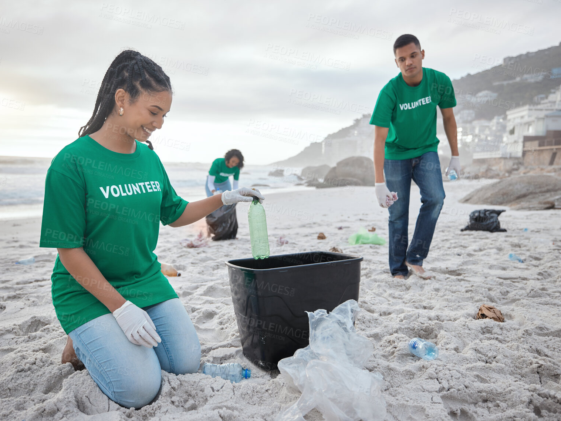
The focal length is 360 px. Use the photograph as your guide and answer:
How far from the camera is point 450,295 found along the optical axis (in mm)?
2814

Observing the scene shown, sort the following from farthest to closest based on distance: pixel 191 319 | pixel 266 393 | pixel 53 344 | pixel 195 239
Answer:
pixel 195 239 > pixel 191 319 > pixel 53 344 > pixel 266 393

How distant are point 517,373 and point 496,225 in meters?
4.39

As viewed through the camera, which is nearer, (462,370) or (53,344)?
(462,370)

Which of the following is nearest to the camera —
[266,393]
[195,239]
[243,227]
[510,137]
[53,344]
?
[266,393]

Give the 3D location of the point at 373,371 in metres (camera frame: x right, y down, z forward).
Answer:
(0.46, 0.80, 1.80)

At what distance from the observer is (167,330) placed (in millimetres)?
1885

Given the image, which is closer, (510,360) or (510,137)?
(510,360)

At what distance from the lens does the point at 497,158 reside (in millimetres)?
33484

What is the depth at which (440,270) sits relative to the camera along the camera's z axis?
357cm

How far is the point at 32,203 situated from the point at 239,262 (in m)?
11.3

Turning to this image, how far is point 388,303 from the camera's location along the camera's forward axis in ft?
8.95

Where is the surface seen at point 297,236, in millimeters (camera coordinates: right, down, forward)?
(277, 412, 5765)

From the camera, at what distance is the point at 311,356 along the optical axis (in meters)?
1.64

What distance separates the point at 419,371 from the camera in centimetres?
179

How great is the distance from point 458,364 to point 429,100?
2310 millimetres

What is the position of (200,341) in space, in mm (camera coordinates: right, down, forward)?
(-506, 830, 2270)

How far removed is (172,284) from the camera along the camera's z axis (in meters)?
3.28

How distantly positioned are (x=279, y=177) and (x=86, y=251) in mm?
32746

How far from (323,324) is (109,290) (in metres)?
1.02

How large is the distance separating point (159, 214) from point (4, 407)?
1.11 m

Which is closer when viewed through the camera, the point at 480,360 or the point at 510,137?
the point at 480,360

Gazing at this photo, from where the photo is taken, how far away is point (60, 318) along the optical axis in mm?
1747
